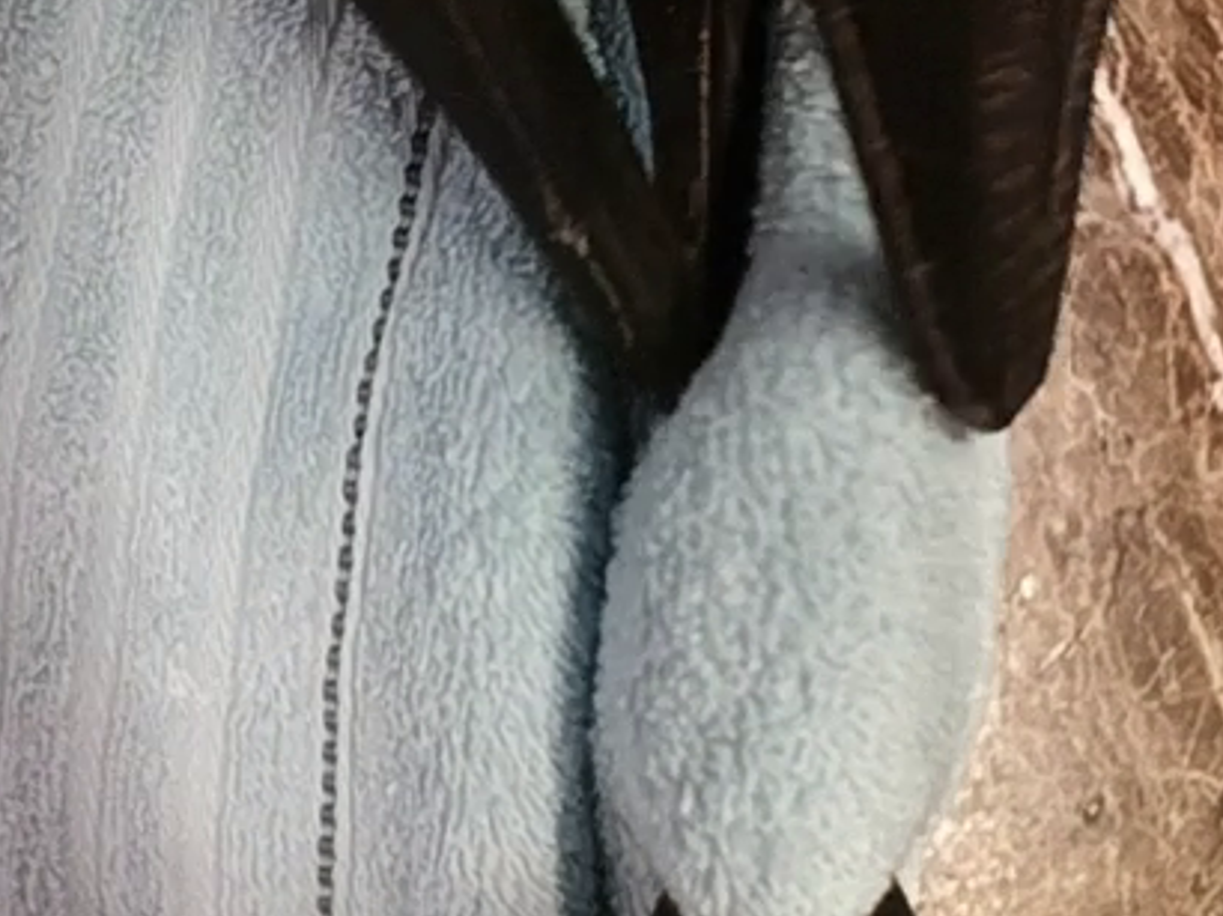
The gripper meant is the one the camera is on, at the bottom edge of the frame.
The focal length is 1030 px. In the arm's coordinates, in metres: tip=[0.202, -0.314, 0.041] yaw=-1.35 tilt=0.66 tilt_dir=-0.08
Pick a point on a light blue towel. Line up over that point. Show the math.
Light blue towel: at (263, 577)
Spot straight below the gripper: (784, 913)
Error right in the image ≈ -0.054 m
Error up in the image ≈ 0.034 m
Image right, in the arm's axes = (cos(yaw), sin(yaw)) = (cos(-1.35), sin(-1.35)) = (0.219, -0.976)
Image up, in the arm's axes = (-sin(yaw), cos(yaw)) = (0.976, 0.219)
Move = error right × image right + error up × image up = -0.054 × (0.219, -0.976) + 0.034 × (0.976, 0.219) = (0.021, 0.060) m
Goal = tip + move = (0.202, -0.314) + (0.021, 0.060) = (0.223, -0.254) m
Distance to move = √(0.021² + 0.060²) = 0.064 m
Lined up to begin with (within 0.02 m)? 0.064 ≥ 0.02, so no
